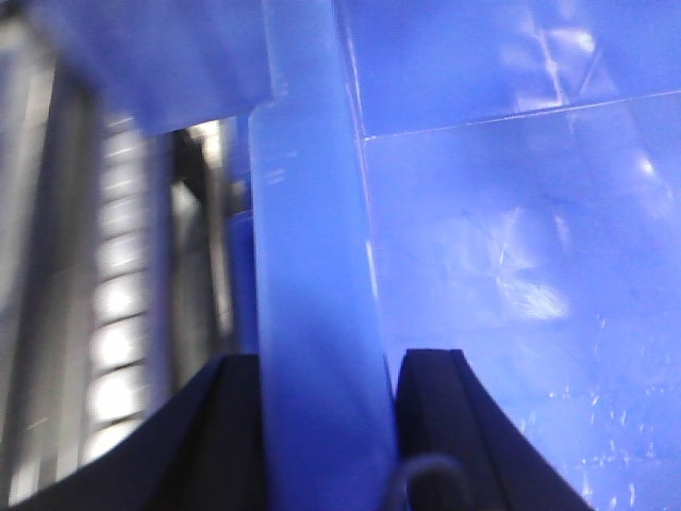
distance the spot at pixel (462, 21) and the blue bin seen at (512, 267)
A rough figure will do. 12 cm.
What's the depth to the spot at pixel (394, 325)? A rough figure will do. 27 cm.
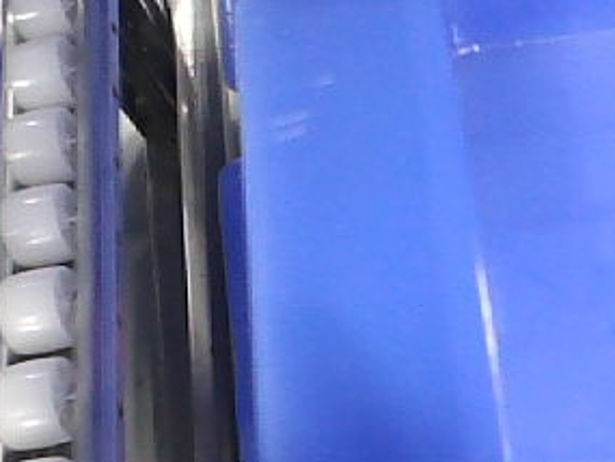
distance the spot at pixel (63, 268) and the blue bin seen at (357, 307)
A rough figure will do. 34 cm.
What's the depth to the blue bin seen at (357, 307)? A rough figure will do. 10 cm.
